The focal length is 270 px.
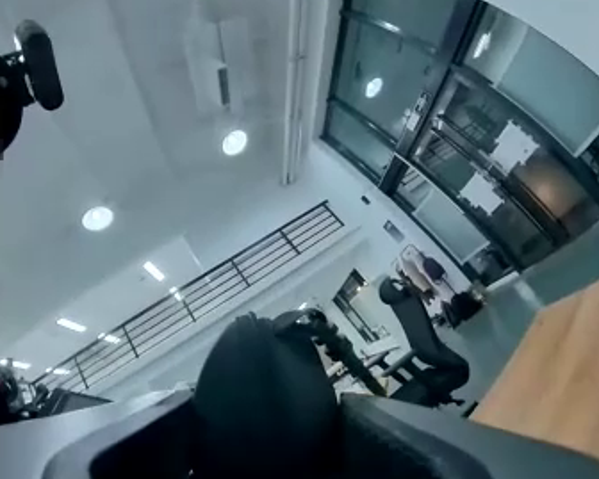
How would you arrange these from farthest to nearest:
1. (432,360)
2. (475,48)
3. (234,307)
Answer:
(234,307) > (475,48) > (432,360)

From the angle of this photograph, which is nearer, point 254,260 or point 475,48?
point 475,48

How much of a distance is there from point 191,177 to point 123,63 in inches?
99.00

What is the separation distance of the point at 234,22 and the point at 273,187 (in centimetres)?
354.0

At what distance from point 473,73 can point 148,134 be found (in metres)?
4.794

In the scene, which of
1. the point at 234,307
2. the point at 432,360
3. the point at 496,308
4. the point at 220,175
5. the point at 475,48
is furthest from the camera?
the point at 220,175

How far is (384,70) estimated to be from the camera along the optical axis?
3.574m

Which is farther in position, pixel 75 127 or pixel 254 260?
pixel 254 260

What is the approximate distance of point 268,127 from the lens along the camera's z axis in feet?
17.787

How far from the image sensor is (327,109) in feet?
15.972

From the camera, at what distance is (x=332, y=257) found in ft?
16.783

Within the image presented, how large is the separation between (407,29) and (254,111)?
9.649ft

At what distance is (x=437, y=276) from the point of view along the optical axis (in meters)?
4.117

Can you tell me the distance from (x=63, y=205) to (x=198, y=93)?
120.01 inches

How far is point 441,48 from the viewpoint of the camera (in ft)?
8.833

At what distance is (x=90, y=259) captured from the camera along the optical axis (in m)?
4.706

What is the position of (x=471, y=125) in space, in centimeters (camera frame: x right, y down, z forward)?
(212.8, -142.0, 300.2)

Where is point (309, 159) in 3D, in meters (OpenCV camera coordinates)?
(0.219, -1.693, 5.651)

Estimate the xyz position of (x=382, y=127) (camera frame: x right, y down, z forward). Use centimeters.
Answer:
(134.1, -180.3, 418.7)

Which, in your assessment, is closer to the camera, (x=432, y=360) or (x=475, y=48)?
(x=432, y=360)

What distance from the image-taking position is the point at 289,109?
14.858 feet

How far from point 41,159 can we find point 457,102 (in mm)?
5825

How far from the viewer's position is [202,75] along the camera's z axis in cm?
362.6
